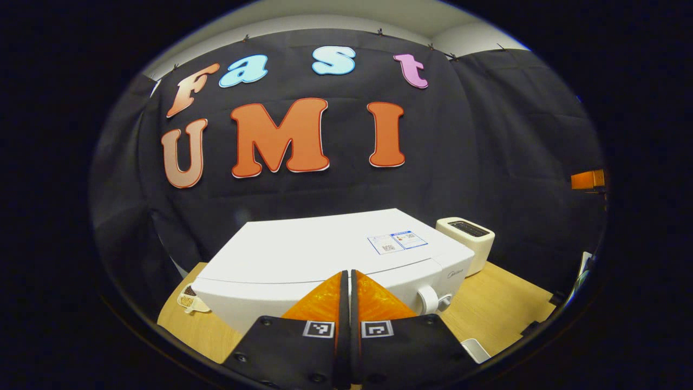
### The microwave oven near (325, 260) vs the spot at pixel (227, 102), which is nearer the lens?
The microwave oven near (325, 260) sits closer.

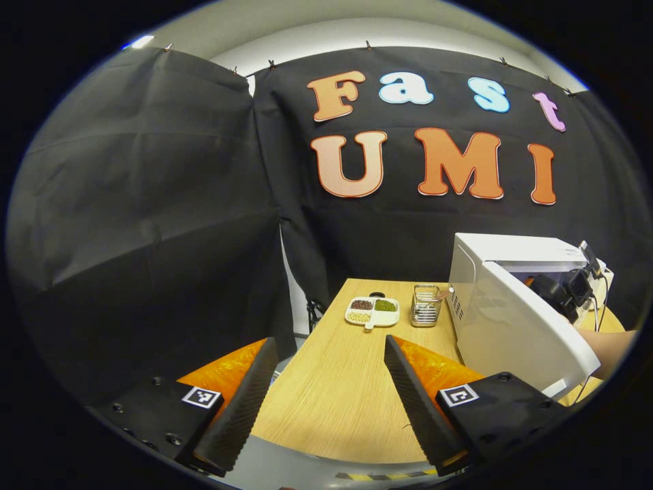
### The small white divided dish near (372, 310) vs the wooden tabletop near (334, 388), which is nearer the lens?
The wooden tabletop sits closer.

